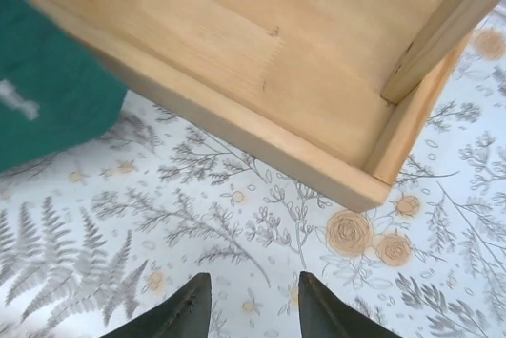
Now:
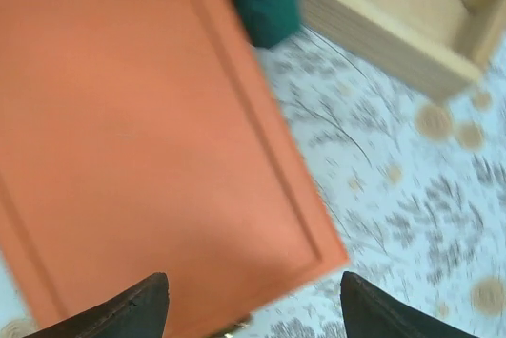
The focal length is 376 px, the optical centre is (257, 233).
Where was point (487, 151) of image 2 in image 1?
[415, 266]
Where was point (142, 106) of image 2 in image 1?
out of view
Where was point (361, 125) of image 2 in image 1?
[260, 238]
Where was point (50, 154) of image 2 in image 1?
out of view
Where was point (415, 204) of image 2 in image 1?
hidden
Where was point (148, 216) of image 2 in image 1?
out of view
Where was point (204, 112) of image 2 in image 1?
out of view
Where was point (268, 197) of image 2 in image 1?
out of view
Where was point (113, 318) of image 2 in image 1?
on the gripper
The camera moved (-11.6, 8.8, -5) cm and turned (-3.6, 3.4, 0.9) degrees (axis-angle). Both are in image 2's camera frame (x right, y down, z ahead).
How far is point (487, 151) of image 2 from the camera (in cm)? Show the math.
Same point in image 1: (415, 266)
Lens distortion: small
Without the rotation = (415, 266) rotated by (3.6, -3.4, -0.9) degrees = (389, 240)
Parallax in x = 389 - 487 = -98 px
Pixels from centre = 389 - 257 = 132 px
Depth = (focal length * move right - pixels from centre * move ahead) / parallax = (376 * (-11.6) - 132 * (-5)) / (-98) = (-4361.6 - (-660)) / (-98) = -3701.6 / (-98) = 37.8 cm
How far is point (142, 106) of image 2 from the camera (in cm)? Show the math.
Same point in image 1: out of view, so can't triangulate
Depth by eye: about 19.5 cm
